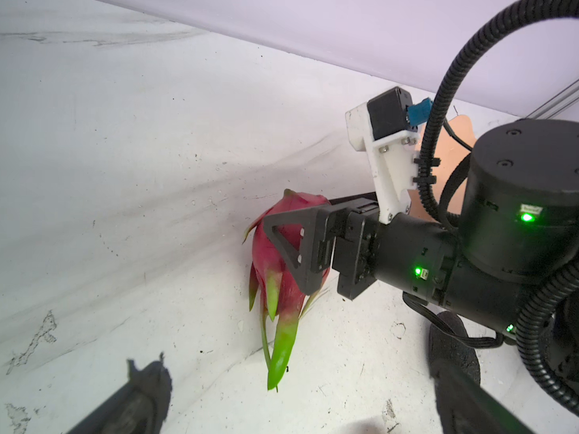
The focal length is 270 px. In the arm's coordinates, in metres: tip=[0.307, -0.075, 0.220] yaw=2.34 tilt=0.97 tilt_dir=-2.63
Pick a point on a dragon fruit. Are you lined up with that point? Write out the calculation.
Dragon fruit: pixel (275, 303)
Spot straight below the gripper: (236, 369)
Offset right in the image ≈ 0.020 m
Offset up in the image ≈ 0.050 m
Image right, in the arm's axes = (cos(yaw), sin(yaw)) = (cos(2.34), sin(2.34)) = (-0.696, 0.718)
Image up, in the arm's axes = (-sin(yaw), cos(yaw)) = (-0.718, -0.696)
Move = offset right × image right + offset up × image up = 0.020 × (-0.696, 0.718) + 0.050 × (-0.718, -0.696) = (-0.050, -0.020) m
Target = tip + move = (0.307, -0.075) + (-0.050, -0.020) = (0.257, -0.095) m
Distance to move = √((-0.050)² + (-0.020)²) = 0.054 m
Lined up (within 0.02 m)? 0.054 ≥ 0.02, so no
